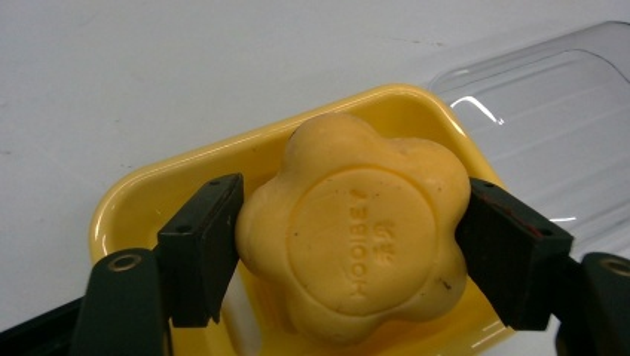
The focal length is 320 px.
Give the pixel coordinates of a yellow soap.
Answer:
(355, 241)

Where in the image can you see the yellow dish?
(149, 190)

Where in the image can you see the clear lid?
[549,126]

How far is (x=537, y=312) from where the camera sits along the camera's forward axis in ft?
0.239
